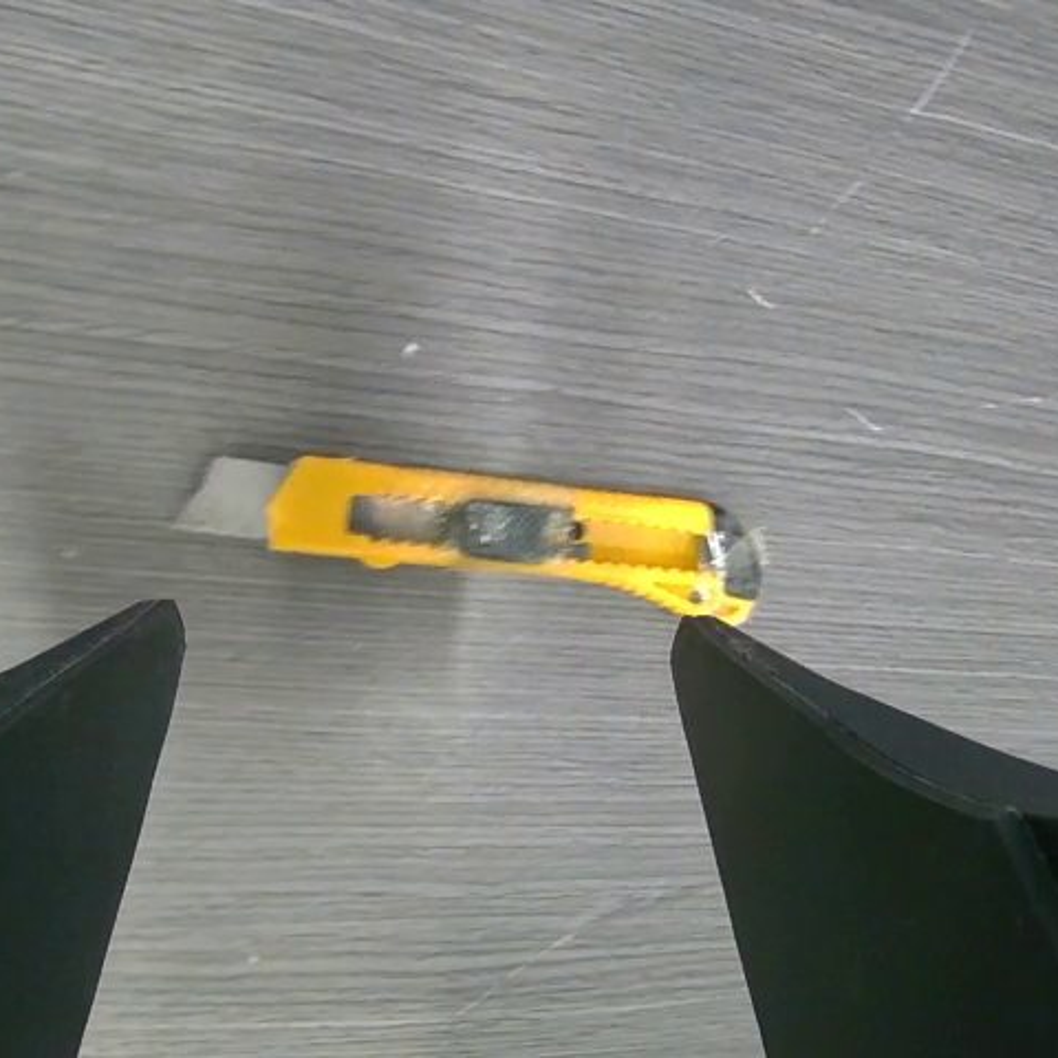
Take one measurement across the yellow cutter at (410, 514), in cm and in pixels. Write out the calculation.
Physical size ≈ 14.4 cm
Edge pixels: (206, 482), (761, 569)
Size in the image = sqrt((761 - 206)^2 + (569 - 482)^2) = 562 px
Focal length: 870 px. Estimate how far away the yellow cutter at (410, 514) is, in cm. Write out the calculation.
Distance from the camera = focal length * physical size / size in the image = 870 * 14.4 / 562 = 22.3 cm
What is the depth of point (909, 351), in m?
0.244
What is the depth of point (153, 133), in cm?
18.9
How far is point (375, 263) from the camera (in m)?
0.204
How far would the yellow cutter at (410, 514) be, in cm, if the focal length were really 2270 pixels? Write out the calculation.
Distance from the camera = focal length * physical size / size in the image = 2270 * 14.4 / 562 = 58.2 cm
